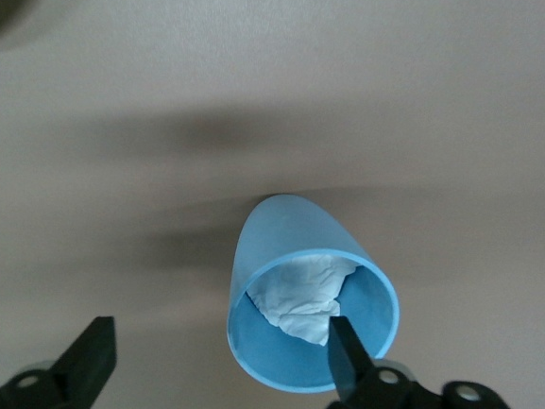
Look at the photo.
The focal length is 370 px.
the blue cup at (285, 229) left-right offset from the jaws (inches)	1.2 right
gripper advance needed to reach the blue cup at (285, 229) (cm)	2.4
